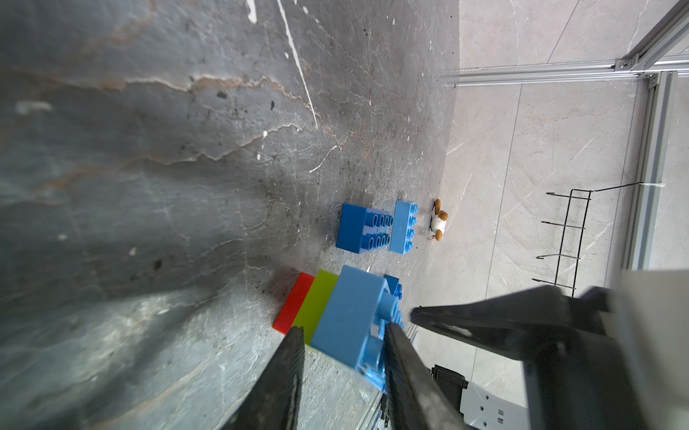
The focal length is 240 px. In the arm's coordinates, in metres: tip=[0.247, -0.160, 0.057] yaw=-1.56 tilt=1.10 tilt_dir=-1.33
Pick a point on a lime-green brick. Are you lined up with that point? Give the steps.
Lime-green brick: at (319, 294)
Where the gripper would land if lowered straight down: (343, 341)
Error right in the picture ≈ 0.014 m (measured in the arm's xy plane; from this camera angle, the point appears left of the landing spot)
Error up in the picture ≈ 0.005 m
Picture right, in the arm's axes = (cos(yaw), sin(yaw)) = (cos(-1.56), sin(-1.56)) = (0.011, -1.000)
Picture up, in the arm's axes = (-sin(yaw), cos(yaw)) = (1.000, 0.011)
Move = error right × picture right + error up × picture up = 0.014 × (0.011, -1.000) + 0.005 × (1.000, 0.011) = (0.005, -0.014) m
Goal = tip + move = (0.247, -0.160) + (0.005, -0.014) = (0.252, -0.174) m
Length of the move = √(0.005² + (-0.014)²) = 0.015 m
Lined up (within 0.02 m)? 0.015 < 0.02, so yes
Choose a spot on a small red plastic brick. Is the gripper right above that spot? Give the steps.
Small red plastic brick: at (290, 305)
Where the gripper would land if lowered straight down: (343, 341)
Error right in the picture ≈ 0.018 m (measured in the arm's xy plane; from this camera angle, the point appears left of the landing spot)
Error up in the picture ≈ -0.010 m (measured in the arm's xy plane; from this camera angle, the point appears above the landing spot)
Picture right, in the arm's axes = (cos(yaw), sin(yaw)) = (cos(-1.56), sin(-1.56)) = (0.011, -1.000)
Picture up, in the arm's axes = (-sin(yaw), cos(yaw)) = (1.000, 0.011)
Move = error right × picture right + error up × picture up = 0.018 × (0.011, -1.000) + (-0.010) × (1.000, 0.011) = (-0.010, -0.018) m
Goal = tip + move = (0.247, -0.160) + (-0.010, -0.018) = (0.237, -0.178) m
Length of the move = √((-0.010)² + (-0.018)²) = 0.021 m
Lined up (within 0.02 m)? 0.021 ≥ 0.02, so no
